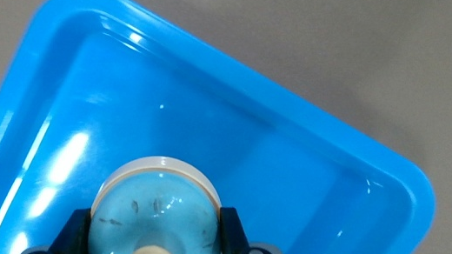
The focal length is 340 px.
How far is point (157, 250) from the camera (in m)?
0.128
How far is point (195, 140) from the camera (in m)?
0.222
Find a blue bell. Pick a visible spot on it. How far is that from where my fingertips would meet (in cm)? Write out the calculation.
Where the fingertips would meet: at (154, 222), depth ≈ 16.4 cm
Blue bell: at (152, 237), depth ≈ 13.1 cm
Forward = object depth − fingertip depth = 13.1 − 16.4 = -3.3 cm
Right of the fingertips ≈ 0.1 cm
Down from the fingertips ≈ -0.6 cm
Distance = √(forward² + right² + down²) = √((-3.3)² + 0.1² + (-0.6)²) = 3.4 cm
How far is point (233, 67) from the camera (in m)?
0.184
